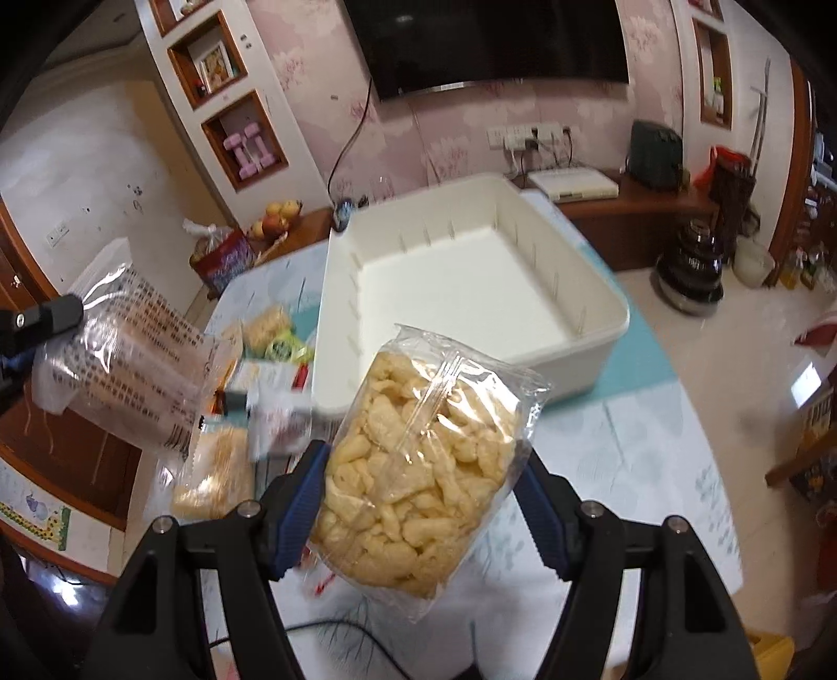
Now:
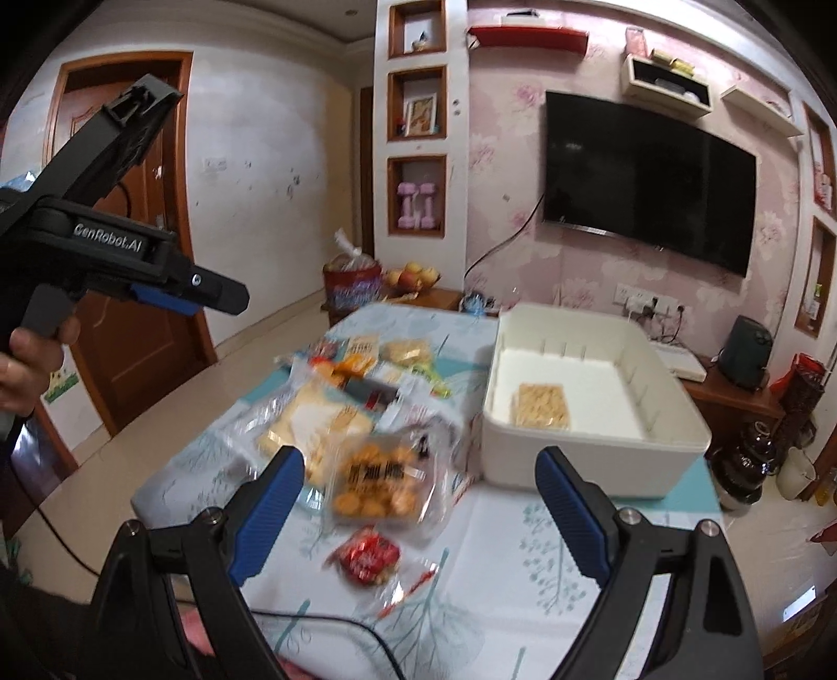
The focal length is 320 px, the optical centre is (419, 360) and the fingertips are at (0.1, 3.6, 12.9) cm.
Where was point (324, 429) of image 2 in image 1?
[211, 469]
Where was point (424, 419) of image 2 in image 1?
[285, 423]
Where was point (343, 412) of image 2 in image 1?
[220, 440]
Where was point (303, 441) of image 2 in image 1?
[203, 488]
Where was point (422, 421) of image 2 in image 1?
[284, 426]
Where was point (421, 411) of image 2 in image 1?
[278, 415]
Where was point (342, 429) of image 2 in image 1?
[225, 461]
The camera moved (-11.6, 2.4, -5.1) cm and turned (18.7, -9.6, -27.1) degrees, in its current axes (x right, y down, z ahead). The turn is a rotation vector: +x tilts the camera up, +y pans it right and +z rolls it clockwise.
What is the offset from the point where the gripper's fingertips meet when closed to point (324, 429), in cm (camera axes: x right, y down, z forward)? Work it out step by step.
Match in image 1: (211, 469)
Lens distortion: too large to triangulate
Depth ≈ 31.3 cm
Right of the camera ≈ -9.8 cm
Down from the camera ≈ 7.1 cm
Offset = (right, down, depth) − fingertips = (-9.8, 7.1, 31.3) − (0.1, 3.6, 12.9) = (-9.9, 3.5, 18.4) cm
Would the fingertips close on that exact spot? no
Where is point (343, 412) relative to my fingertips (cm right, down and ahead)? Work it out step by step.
Match in image 1: (220, 440)
Lens distortion: too large to triangulate
Depth ≈ 34.1 cm
Right of the camera ≈ -8.3 cm
Down from the camera ≈ 5.7 cm
Offset = (right, down, depth) − fingertips = (-8.3, 5.7, 34.1) − (0.1, 3.6, 12.9) = (-8.4, 2.1, 21.2) cm
Would the fingertips close on that exact spot? no
